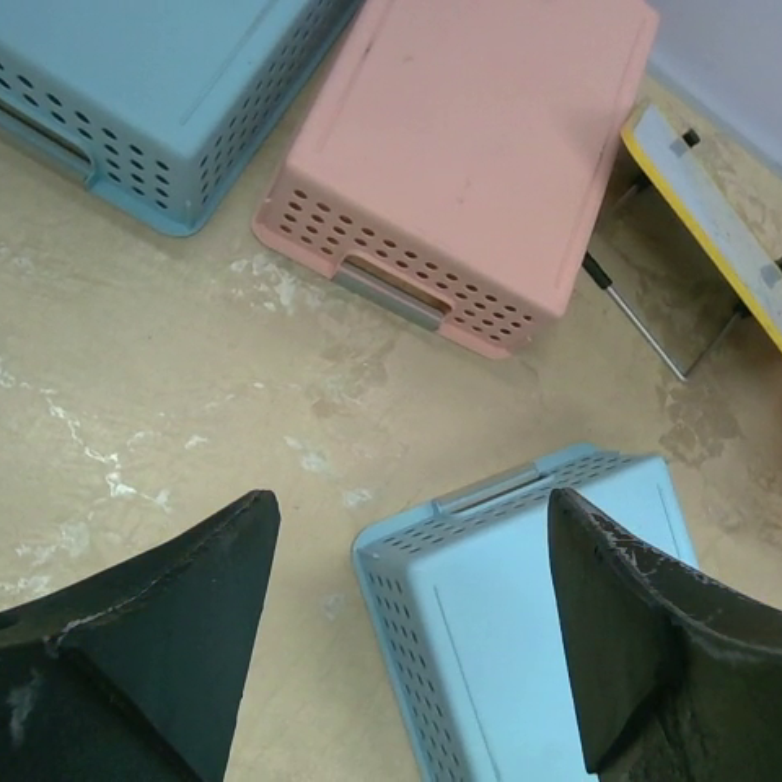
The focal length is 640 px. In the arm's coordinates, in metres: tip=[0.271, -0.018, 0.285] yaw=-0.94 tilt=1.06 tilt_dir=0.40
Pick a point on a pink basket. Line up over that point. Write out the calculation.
Pink basket: at (440, 183)
Where the gripper would land: (262, 507)
Offset right in the image: about 0.082 m
Offset up in the image: about 0.190 m
Image right, in the arm's axes = (cos(yaw), sin(yaw)) = (cos(-0.94), sin(-0.94)) = (0.590, -0.808)
Image up, in the arm's axes = (-sin(yaw), cos(yaw)) = (0.808, 0.590)
Move = offset right * image right + offset up * image up = 0.082 * (0.590, -0.808) + 0.190 * (0.808, 0.590) = (0.202, 0.046) m
Target = tip + move = (0.271, -0.018) + (0.202, 0.046) = (0.473, 0.028) m
Length of the move = sqrt(0.202^2 + 0.046^2) = 0.207 m
Lined up before the move (within 0.02 m)? 0.207 >= 0.02, so no
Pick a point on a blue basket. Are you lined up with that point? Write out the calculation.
Blue basket: at (150, 98)
Where the gripper would land: (262, 507)
Offset right in the image: about -0.078 m
Offset up in the image: about 0.204 m
Image right, in the arm's axes = (cos(yaw), sin(yaw)) = (cos(-0.94), sin(-0.94)) = (0.590, -0.808)
Image up, in the arm's axes = (-sin(yaw), cos(yaw)) = (0.808, 0.590)
Move = offset right * image right + offset up * image up = -0.078 * (0.590, -0.808) + 0.204 * (0.808, 0.590) = (0.119, 0.183) m
Target = tip + move = (0.271, -0.018) + (0.119, 0.183) = (0.390, 0.165) m
Length of the move = sqrt(0.119^2 + 0.183^2) = 0.218 m
Lined up (within 0.02 m)? 0.218 >= 0.02, so no
